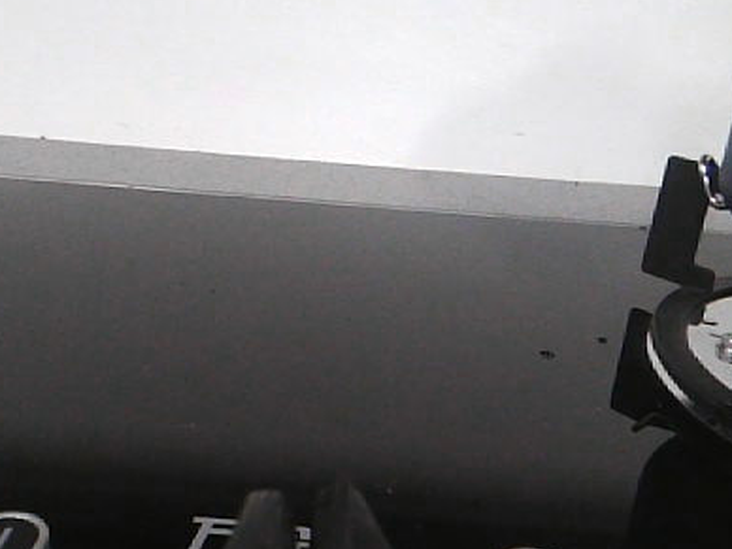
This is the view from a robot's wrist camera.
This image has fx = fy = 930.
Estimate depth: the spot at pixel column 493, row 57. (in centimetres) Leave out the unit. 54.5
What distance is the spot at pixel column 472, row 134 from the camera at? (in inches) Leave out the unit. 22.1
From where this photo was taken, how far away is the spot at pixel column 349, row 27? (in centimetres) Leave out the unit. 53.6
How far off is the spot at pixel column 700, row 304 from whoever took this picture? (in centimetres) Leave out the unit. 37.8
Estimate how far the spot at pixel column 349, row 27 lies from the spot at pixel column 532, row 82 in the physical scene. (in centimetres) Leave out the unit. 11.1
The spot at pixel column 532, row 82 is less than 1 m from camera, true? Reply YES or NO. YES
